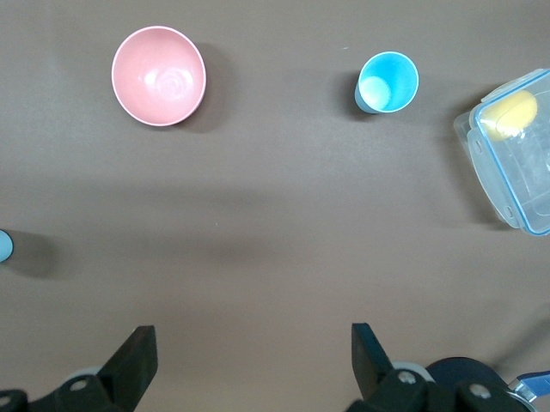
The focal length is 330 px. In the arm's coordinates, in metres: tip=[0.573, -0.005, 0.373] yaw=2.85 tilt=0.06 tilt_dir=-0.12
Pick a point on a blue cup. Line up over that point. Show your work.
Blue cup: pixel (387, 87)
Spot straight below the gripper: (282, 215)
Error right in the picture ≈ 0.158 m
Error up in the picture ≈ 0.194 m
Picture right, in the arm's axes = (cos(yaw), sin(yaw)) = (cos(2.85), sin(2.85)) = (-0.958, 0.287)
Picture up, in the arm's axes = (-sin(yaw), cos(yaw)) = (-0.287, -0.958)
Move = error right × picture right + error up × picture up = 0.158 × (-0.958, 0.287) + 0.194 × (-0.287, -0.958) = (-0.207, -0.141) m
New position = tip + move = (0.573, -0.005) + (-0.207, -0.141) = (0.366, -0.146) m
Distance to move = √((-0.207)² + (-0.141)²) = 0.250 m
Already lined up (within 0.02 m)? 0.250 ≥ 0.02, so no
